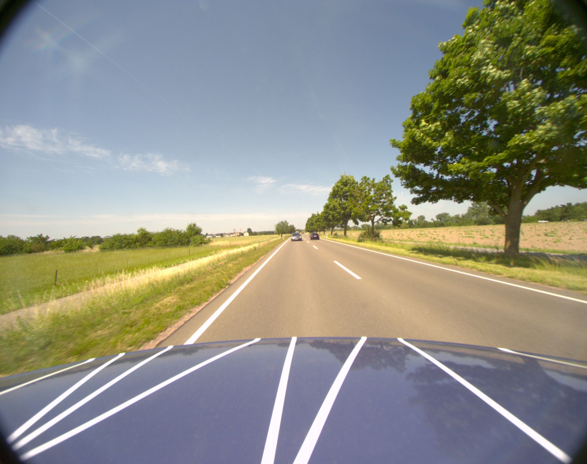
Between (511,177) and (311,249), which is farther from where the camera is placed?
(311,249)

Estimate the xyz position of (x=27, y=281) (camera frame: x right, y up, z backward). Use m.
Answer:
(-16.77, -2.99, -12.96)

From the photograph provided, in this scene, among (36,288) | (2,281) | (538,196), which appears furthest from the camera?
(2,281)

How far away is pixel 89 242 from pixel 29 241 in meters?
10.4

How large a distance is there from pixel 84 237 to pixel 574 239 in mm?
93670

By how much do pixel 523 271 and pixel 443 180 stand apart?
21.3 ft

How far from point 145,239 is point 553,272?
2364 inches

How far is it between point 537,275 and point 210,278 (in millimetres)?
11303

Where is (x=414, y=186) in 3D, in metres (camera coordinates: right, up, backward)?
(6.50, 2.59, -11.21)

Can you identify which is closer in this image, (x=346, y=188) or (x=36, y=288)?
(x=36, y=288)

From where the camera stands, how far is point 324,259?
40.7ft

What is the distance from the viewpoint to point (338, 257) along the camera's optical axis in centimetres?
1305

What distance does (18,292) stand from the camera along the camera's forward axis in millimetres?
10512

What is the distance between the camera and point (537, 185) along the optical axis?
8.29 metres

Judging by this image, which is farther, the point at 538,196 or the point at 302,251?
the point at 302,251

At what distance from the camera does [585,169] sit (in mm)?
6277

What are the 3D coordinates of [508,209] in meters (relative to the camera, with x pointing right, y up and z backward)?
(9.34, 1.11, -9.00)

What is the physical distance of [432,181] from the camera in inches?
414

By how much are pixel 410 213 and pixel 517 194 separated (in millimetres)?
16342

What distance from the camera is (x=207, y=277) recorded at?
844cm

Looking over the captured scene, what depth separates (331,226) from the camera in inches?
2273

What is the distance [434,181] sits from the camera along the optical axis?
1035cm

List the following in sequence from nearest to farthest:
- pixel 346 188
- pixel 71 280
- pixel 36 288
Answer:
pixel 36 288 < pixel 71 280 < pixel 346 188
